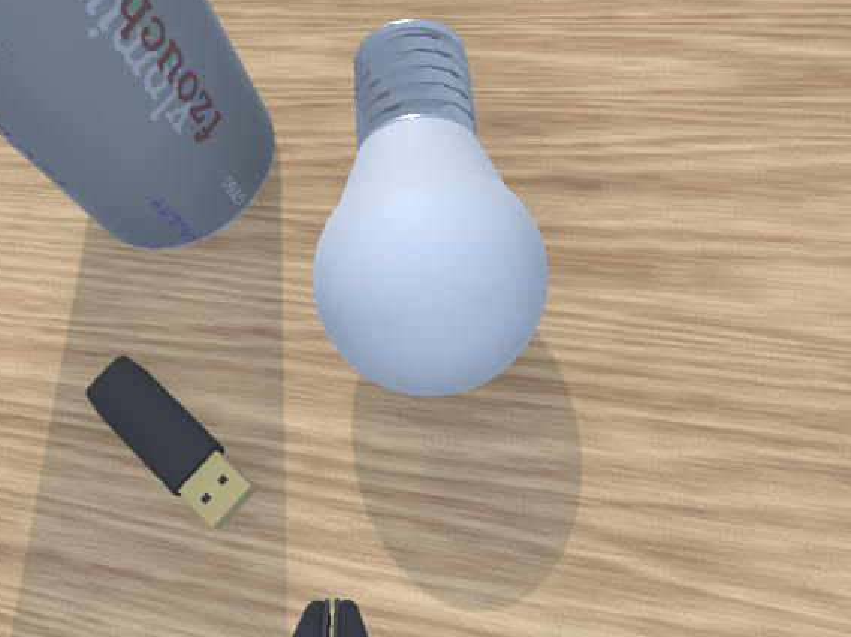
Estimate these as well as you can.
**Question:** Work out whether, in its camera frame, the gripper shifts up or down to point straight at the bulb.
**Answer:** Up

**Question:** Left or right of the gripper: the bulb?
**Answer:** Right

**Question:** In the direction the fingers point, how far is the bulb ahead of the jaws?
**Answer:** About 0.8 in

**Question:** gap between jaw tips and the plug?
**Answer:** About 2.2 in

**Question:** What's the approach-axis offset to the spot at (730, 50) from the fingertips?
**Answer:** About 3.4 in

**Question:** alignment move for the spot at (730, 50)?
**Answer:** 3.6 in to the right, then 3.6 in up

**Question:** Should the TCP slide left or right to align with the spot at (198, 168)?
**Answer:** Left

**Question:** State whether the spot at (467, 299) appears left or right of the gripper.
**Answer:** Right

